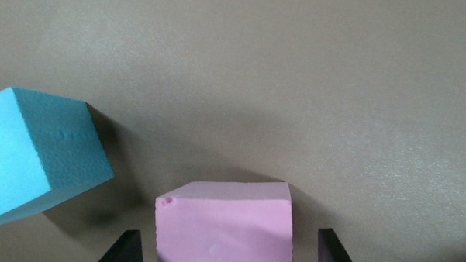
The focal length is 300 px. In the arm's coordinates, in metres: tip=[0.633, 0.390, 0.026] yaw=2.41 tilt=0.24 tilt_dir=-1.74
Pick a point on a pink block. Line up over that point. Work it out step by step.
Pink block: pixel (225, 234)
Going straight down, the gripper lands at: (229, 232)
Gap right in the picture ≈ 0.003 m
Gap up in the picture ≈ 0.008 m
Picture right, in the arm's axes = (cos(yaw), sin(yaw)) = (cos(2.41), sin(2.41)) = (-0.744, 0.668)
Picture up, in the arm's axes = (-sin(yaw), cos(yaw)) = (-0.668, -0.744)
Move = gap right × picture right + gap up × picture up = 0.003 × (-0.744, 0.668) + 0.008 × (-0.668, -0.744) = (-0.008, -0.004) m
New position = tip + move = (0.633, 0.390) + (-0.008, -0.004) = (0.625, 0.386) m
Length of the move = √((-0.008)² + (-0.004)²) = 0.009 m
Already lined up (within 0.02 m)? 0.009 < 0.02, so yes
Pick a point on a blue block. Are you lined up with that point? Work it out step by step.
Blue block: pixel (54, 160)
Going straight down, the gripper lands at: (229, 232)
Gap right in the picture ≈ -0.091 m
Gap up in the picture ≈ 0.042 m
Picture right, in the arm's axes = (cos(yaw), sin(yaw)) = (cos(2.41), sin(2.41)) = (-0.744, 0.668)
Picture up, in the arm's axes = (-sin(yaw), cos(yaw)) = (-0.668, -0.744)
Move = gap right × picture right + gap up × picture up = -0.091 × (-0.744, 0.668) + 0.042 × (-0.668, -0.744) = (0.040, -0.092) m
New position = tip + move = (0.633, 0.390) + (0.040, -0.092) = (0.673, 0.298) m
Length of the move = √(0.040² + (-0.092)²) = 0.100 m
Lined up (within 0.02 m)? 0.100 ≥ 0.02, so no
